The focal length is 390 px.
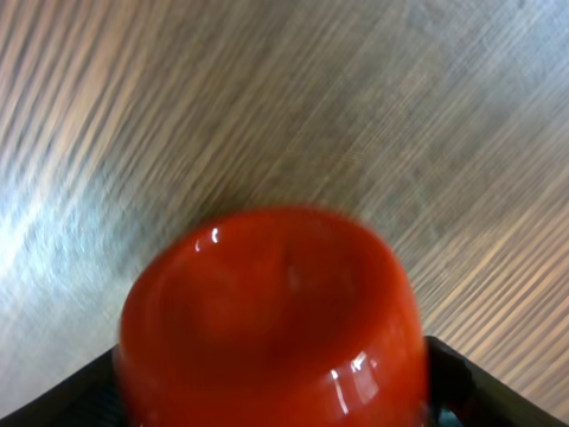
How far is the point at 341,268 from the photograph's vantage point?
9.3cm

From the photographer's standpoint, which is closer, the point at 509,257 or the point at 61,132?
the point at 61,132

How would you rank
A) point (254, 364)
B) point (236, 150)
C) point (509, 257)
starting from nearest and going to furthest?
1. point (254, 364)
2. point (236, 150)
3. point (509, 257)

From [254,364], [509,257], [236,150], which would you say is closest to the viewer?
[254,364]

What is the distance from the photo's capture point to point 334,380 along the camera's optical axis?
7.5 centimetres

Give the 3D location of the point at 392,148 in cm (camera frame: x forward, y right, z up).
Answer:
(10.7, 3.0, 1.8)

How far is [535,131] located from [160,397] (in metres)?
0.12

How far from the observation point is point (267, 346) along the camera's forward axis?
80mm

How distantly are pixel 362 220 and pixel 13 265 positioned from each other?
0.10 meters

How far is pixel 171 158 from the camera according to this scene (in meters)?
0.10

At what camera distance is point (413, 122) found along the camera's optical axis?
10.4 centimetres

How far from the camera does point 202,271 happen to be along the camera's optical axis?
9.4cm

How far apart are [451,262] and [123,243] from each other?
10.3 cm

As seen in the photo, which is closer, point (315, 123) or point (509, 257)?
point (315, 123)

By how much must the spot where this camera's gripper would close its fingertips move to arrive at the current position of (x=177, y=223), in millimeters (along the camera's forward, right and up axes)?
(10, -29, 32)

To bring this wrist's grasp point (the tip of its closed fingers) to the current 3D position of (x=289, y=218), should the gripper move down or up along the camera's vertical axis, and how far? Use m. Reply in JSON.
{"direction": "up", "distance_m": 0.033}

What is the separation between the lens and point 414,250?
123 mm

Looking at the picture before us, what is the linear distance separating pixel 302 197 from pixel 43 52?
0.07 meters

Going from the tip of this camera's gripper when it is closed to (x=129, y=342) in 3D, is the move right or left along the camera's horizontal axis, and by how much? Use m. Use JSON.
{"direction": "left", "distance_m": 0.033}

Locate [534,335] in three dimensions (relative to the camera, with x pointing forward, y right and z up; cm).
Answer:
(15.3, 10.0, -4.9)

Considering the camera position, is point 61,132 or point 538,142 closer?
point 61,132

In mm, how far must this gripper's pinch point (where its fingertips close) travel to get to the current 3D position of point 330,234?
32

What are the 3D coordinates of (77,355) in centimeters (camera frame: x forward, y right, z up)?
(11.8, -6.4, -4.4)

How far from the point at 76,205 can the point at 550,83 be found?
5.21 inches

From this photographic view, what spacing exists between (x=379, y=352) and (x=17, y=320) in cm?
10.1

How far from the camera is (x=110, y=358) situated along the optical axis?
0.08 m

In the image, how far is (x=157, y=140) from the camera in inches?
3.72
